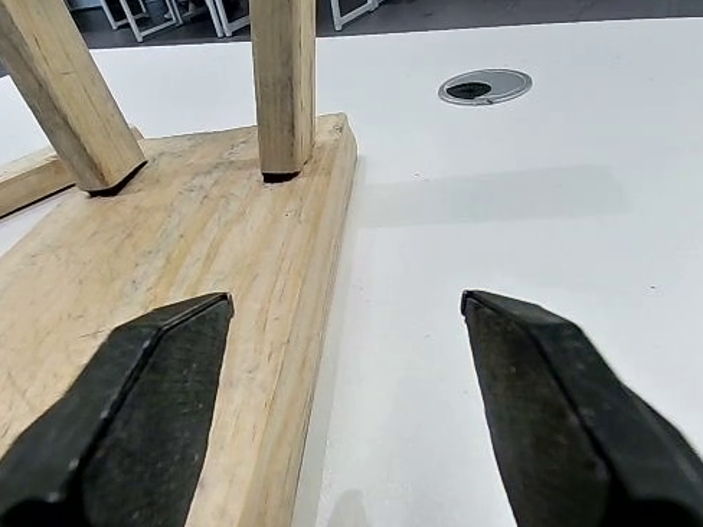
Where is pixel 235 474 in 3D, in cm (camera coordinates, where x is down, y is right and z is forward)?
(5.1, -2.8, 10.4)

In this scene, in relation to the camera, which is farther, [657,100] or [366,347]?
[657,100]

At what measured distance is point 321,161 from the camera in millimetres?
216

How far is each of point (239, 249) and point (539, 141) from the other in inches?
6.60

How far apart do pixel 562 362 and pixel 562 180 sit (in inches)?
6.62

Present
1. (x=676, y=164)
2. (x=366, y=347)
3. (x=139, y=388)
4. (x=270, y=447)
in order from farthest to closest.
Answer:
(x=676, y=164), (x=366, y=347), (x=270, y=447), (x=139, y=388)

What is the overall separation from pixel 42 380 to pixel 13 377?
1.3cm

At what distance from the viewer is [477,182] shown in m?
0.22

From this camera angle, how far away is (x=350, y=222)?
21.3 centimetres

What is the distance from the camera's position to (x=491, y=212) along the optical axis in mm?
198

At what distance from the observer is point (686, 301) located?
14.8 centimetres

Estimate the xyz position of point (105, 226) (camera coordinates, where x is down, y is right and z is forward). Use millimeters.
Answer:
(-17, -116, 207)

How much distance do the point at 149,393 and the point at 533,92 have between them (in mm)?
288

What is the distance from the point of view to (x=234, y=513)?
0.319ft

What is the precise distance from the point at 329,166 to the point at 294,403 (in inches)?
4.79

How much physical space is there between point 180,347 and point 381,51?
383 mm

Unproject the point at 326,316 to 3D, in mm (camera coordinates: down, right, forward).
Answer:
(20, -10, 164)

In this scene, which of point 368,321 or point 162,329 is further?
point 368,321

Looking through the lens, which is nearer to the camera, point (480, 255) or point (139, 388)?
point (139, 388)

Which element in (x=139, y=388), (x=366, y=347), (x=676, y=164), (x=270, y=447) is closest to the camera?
(x=139, y=388)

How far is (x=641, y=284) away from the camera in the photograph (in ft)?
0.51

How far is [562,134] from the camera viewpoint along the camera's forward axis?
237 mm

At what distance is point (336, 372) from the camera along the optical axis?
148 mm
